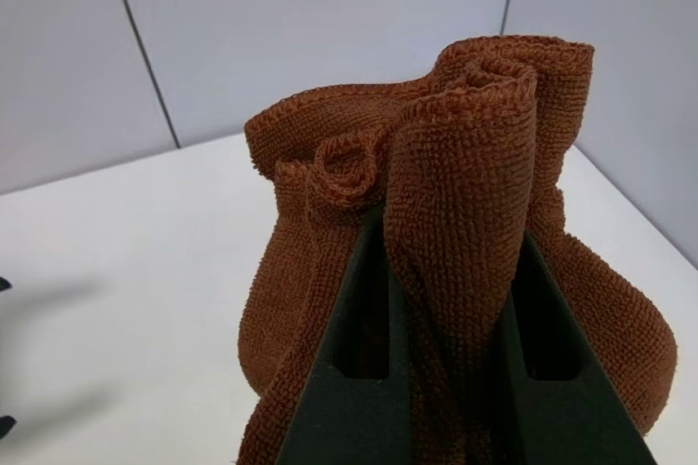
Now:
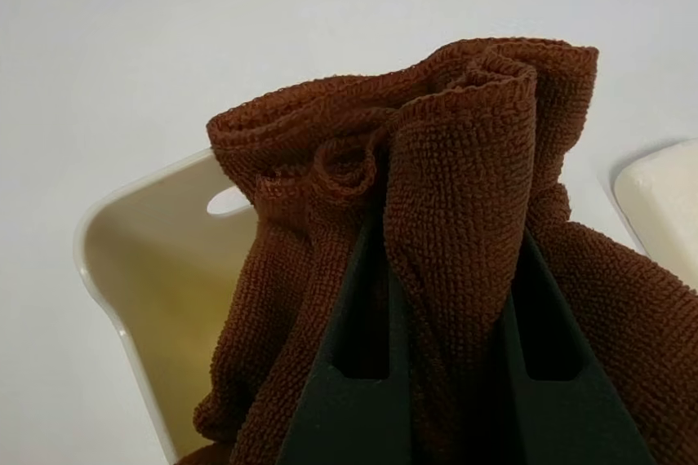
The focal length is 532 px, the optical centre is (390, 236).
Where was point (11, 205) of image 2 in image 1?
[189, 403]
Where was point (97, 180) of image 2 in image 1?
[236, 383]
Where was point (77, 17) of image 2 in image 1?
[217, 286]
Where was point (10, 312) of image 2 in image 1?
out of view
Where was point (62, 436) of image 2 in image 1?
out of view
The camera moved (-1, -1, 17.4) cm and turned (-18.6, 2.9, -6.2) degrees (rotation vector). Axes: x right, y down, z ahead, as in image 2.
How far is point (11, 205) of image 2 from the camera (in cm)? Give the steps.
Match in image 1: (189, 403)
Lens distortion: small
Without the rotation = (189, 403) rotated by (18.6, -2.9, 6.2) degrees = (159, 204)
Parallax in x = 159 − 11 = 148 px
Pixels from centre = 159 − 390 = -231 px
Depth = (focal length × move right − pixels from centre × move ahead) ÷ parallax = (532 × (-1) − (-231) × 17.4) ÷ 148 = (-532 − (-4019.4)) ÷ 148 = 3487.4 ÷ 148 = 23.6 cm
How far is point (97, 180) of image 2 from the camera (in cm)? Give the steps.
Match in image 1: (236, 383)
Lens distortion: small
Without the rotation = (236, 383) rotated by (18.6, -2.9, 6.2) degrees = (206, 189)
Parallax in x = 206 − 97 = 109 px
Pixels from centre = 206 − 390 = -184 px
Depth = (focal length × move right − pixels from centre × move ahead) ÷ parallax = (532 × (-1) − (-184) × 17.4) ÷ 109 = (-532 − (-3201.6)) ÷ 109 = 2669.6 ÷ 109 = 24.5 cm
